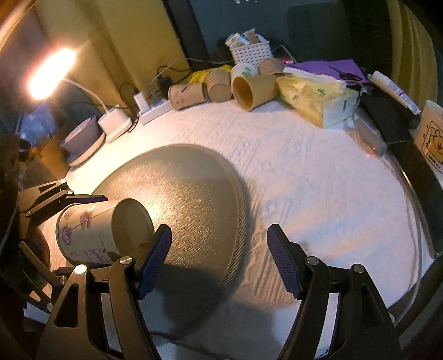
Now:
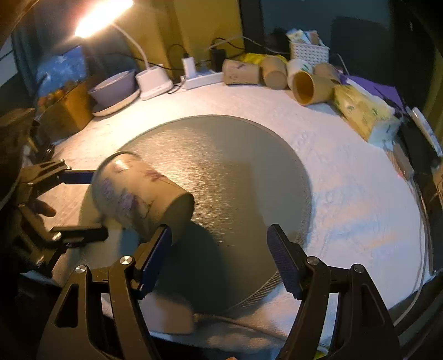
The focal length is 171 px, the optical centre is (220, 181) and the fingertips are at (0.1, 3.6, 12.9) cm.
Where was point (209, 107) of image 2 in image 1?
[159, 139]
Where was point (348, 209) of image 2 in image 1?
[296, 215]
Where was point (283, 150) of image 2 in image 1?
[220, 168]
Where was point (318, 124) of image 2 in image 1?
[264, 127]
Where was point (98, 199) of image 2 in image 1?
[64, 251]
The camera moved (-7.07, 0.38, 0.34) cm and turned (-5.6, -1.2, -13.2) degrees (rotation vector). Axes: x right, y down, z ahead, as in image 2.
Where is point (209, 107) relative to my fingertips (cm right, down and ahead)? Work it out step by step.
Match in image 1: (159, 139)
Lens distortion: too large to triangulate
Depth ≈ 31.4 cm
Right of the camera ≈ -2.1 cm
Down from the camera ≈ -14.4 cm
From the fingertips = (right, down, depth) − fingertips = (-2.1, -14.4, 31.4) − (0.1, 3.6, 12.9) = (-2.2, -18.0, 18.5) cm
Between the fingers? no
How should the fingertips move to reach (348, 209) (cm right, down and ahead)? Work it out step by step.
Match in image 1: (296, 215)
Lens distortion: too large to triangulate
Depth ≈ 14.3 cm
Right of the camera ≈ 13.7 cm
Down from the camera ≈ 3.0 cm
From the fingertips = (right, down, depth) − fingertips = (13.7, 3.0, 14.3) − (0.1, 3.6, 12.9) = (13.6, -0.6, 1.4) cm
Between the fingers? no
